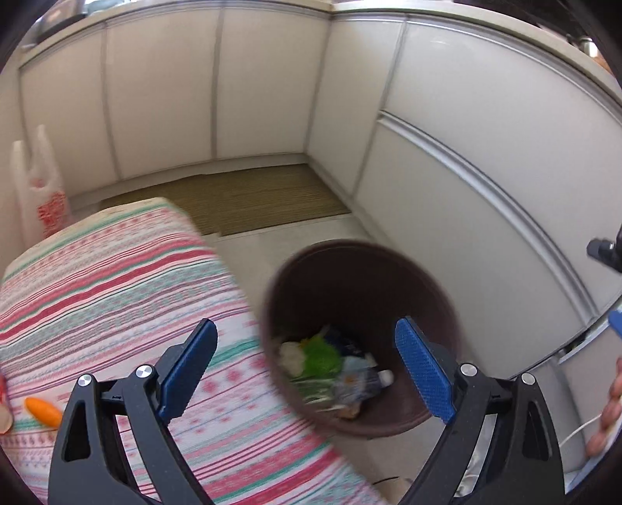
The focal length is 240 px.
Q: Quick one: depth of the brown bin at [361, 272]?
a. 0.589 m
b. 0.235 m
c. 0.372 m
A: c.
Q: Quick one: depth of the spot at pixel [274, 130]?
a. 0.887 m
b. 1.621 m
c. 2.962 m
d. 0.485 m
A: a.
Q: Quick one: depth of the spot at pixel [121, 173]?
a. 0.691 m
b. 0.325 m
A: a.
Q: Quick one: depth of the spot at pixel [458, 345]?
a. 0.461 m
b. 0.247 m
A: b.
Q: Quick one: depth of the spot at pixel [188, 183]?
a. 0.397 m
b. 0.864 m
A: b.
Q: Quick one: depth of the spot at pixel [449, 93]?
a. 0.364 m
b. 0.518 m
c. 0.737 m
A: a.
